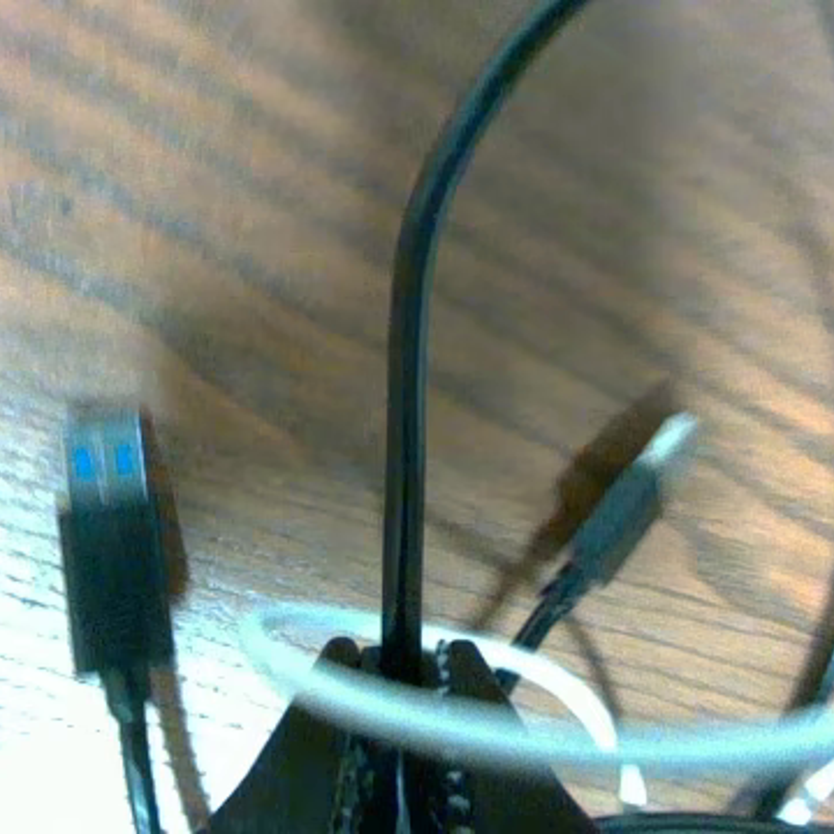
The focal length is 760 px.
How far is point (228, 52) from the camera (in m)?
0.124
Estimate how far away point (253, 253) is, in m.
0.128
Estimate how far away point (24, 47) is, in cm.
11.7
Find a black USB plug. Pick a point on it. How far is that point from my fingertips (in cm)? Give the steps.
Where the fingertips would meet: pixel (398, 684), depth: about 9.5 cm
Black USB plug: pixel (110, 517), depth: about 12.1 cm
Forward = object depth - fingertip depth = 12.1 - 9.5 = 2.6 cm
Right of the fingertips: about -4.7 cm
Down from the fingertips: about -1.8 cm
Straight-line distance = sqrt(forward^2 + right^2 + down^2) = sqrt(2.6^2 + (-4.7)^2 + (-1.8)^2) = 5.7 cm
